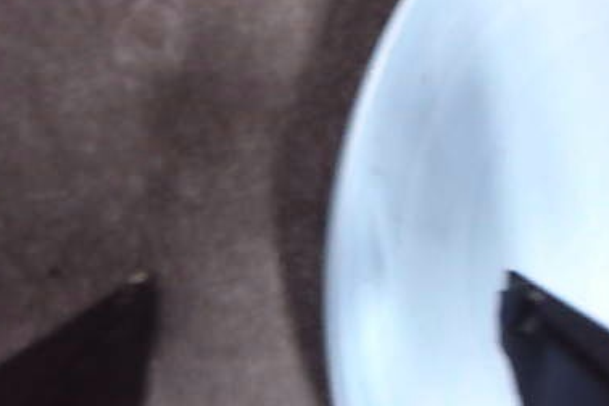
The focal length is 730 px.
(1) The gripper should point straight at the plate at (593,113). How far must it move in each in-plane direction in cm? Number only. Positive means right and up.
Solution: 6.2, 1.9
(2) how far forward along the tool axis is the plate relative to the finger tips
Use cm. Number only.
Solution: 6.1
